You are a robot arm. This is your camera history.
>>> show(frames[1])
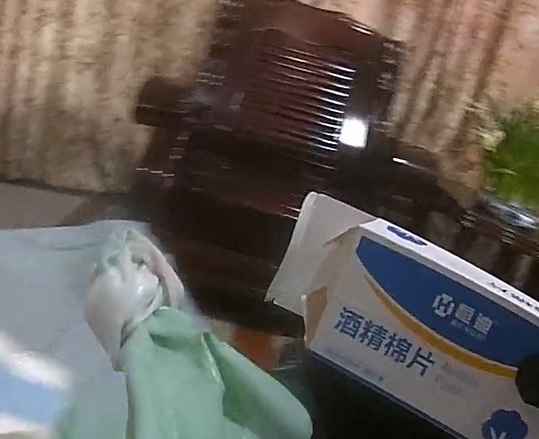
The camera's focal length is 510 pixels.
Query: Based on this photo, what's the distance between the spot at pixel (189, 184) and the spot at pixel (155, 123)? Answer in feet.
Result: 0.6 ft
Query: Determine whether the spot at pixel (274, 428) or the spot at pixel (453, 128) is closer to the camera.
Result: The spot at pixel (274, 428)
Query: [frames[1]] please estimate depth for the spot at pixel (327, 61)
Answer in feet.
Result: 6.1 ft
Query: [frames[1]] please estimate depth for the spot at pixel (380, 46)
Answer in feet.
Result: 6.0 ft
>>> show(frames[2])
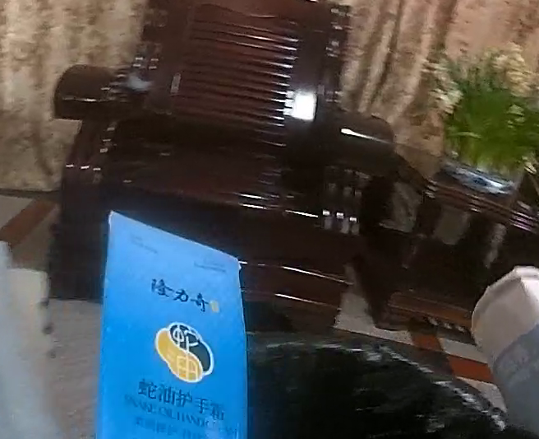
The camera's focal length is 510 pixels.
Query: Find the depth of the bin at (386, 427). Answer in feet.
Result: 1.3 ft
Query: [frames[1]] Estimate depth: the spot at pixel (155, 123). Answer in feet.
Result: 4.3 ft
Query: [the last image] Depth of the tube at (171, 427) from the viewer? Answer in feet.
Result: 0.4 ft
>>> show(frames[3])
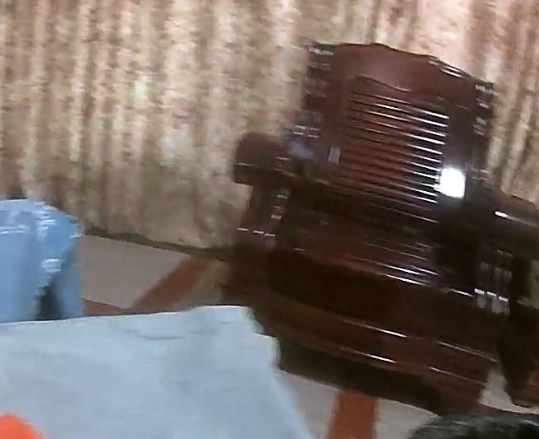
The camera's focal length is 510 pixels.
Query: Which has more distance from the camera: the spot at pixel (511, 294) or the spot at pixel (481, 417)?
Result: The spot at pixel (511, 294)
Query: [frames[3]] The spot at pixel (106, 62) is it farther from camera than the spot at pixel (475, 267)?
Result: Yes
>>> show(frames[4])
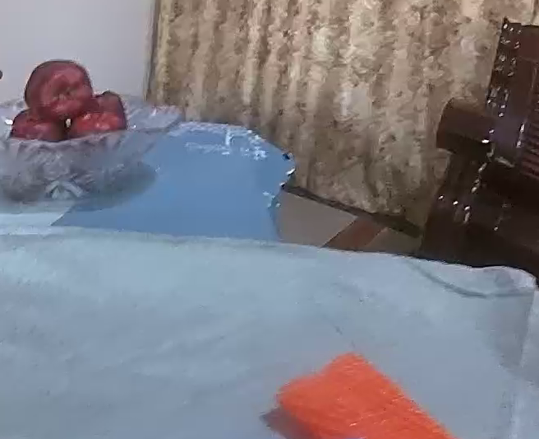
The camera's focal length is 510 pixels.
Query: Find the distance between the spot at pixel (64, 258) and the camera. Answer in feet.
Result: 1.2 ft
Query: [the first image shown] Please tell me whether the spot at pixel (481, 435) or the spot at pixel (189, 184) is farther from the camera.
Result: The spot at pixel (189, 184)
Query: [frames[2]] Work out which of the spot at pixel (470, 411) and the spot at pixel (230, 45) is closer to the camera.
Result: The spot at pixel (470, 411)
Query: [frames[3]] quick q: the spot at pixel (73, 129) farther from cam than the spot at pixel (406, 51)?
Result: Yes
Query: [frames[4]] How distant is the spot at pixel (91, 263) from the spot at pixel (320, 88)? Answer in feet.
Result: 6.2 ft
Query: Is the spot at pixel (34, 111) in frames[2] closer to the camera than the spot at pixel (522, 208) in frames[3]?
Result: No
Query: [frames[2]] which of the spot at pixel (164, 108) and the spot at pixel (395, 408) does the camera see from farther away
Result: The spot at pixel (164, 108)
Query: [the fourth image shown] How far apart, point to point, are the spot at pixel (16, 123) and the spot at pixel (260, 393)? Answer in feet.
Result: 1.4 ft
